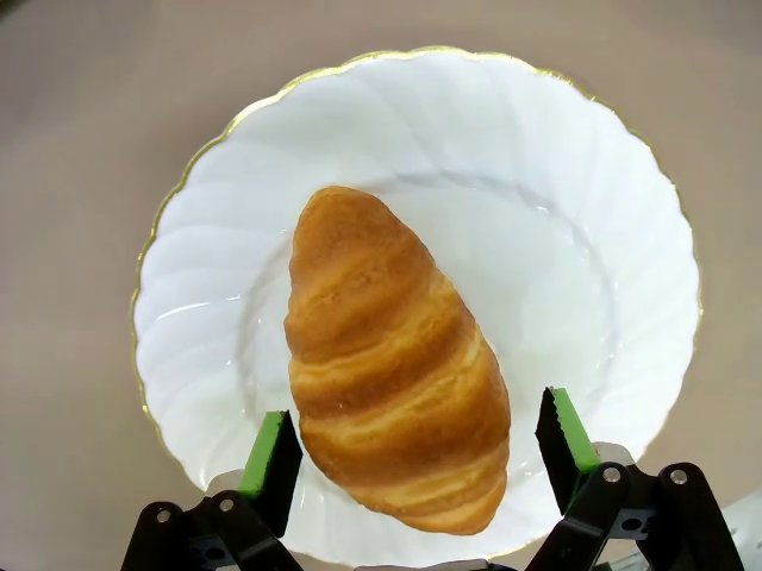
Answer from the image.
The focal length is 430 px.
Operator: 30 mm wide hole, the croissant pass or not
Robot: No.
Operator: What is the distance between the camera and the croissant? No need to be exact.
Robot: Around 117 mm.
